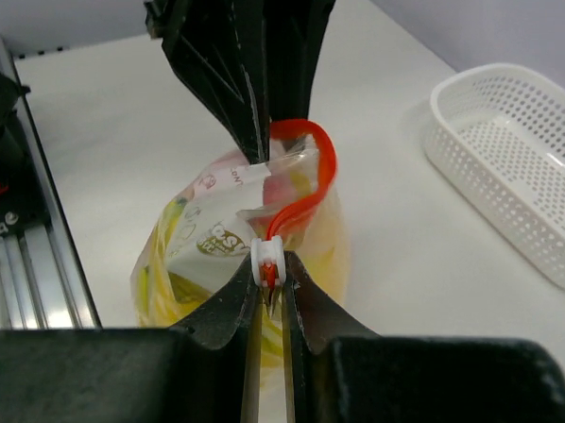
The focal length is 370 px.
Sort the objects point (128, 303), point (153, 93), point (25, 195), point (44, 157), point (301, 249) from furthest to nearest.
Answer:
point (153, 93)
point (44, 157)
point (25, 195)
point (128, 303)
point (301, 249)

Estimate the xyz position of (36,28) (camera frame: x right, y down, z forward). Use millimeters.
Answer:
(-423, -315, 627)

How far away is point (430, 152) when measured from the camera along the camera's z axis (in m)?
0.539

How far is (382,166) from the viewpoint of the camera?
0.539 meters

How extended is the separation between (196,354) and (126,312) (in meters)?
0.390

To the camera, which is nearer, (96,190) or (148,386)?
(148,386)

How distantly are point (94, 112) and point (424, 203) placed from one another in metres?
0.493

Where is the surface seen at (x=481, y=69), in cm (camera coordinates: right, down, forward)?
(30.2, -21.6, 55.5)

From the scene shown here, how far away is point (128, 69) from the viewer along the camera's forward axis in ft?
1.963

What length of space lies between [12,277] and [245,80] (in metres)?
0.375

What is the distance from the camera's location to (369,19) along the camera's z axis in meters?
0.768

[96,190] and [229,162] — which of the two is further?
[96,190]

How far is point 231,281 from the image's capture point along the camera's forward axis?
10.9 cm

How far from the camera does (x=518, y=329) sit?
1.384 feet

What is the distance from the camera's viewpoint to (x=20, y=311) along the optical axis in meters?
0.378

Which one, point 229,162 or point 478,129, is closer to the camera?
point 229,162

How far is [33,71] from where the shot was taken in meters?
0.573

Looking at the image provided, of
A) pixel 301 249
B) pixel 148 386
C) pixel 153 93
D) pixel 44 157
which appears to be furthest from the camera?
pixel 153 93

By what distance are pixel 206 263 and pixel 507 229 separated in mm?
439

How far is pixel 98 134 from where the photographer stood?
517 mm

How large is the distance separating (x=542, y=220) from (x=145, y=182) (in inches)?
18.80

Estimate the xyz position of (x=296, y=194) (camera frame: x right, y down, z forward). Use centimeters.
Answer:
(0.7, -0.8, 18.0)

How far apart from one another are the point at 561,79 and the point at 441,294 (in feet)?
1.344
